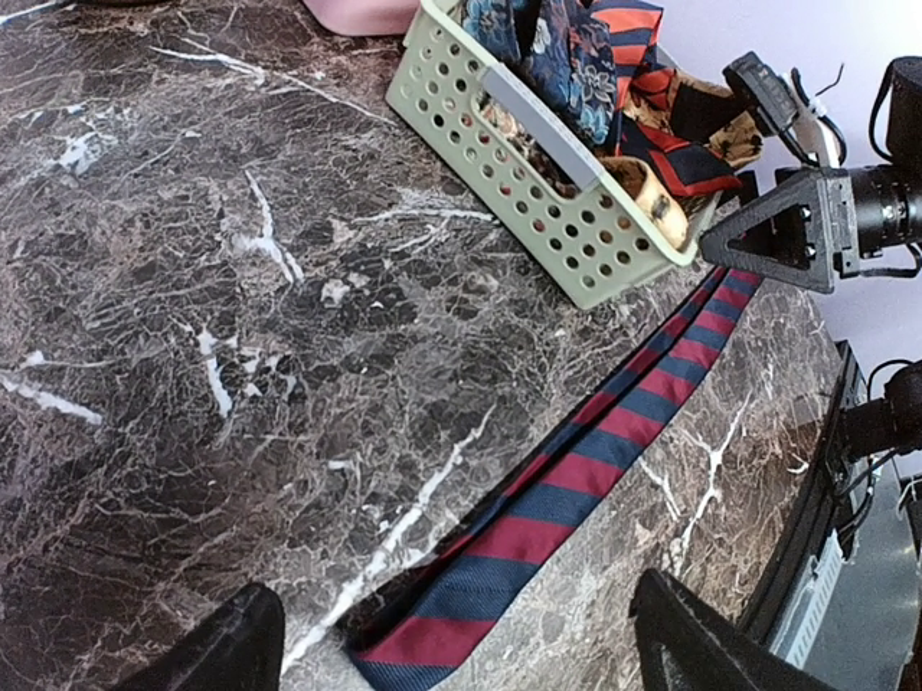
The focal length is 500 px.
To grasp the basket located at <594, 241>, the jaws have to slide right.
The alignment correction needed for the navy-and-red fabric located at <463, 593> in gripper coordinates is 3 millimeters to the right and 87 millimeters down.
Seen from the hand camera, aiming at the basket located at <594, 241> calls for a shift up.
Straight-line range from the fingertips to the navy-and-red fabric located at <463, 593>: 112 millimeters.
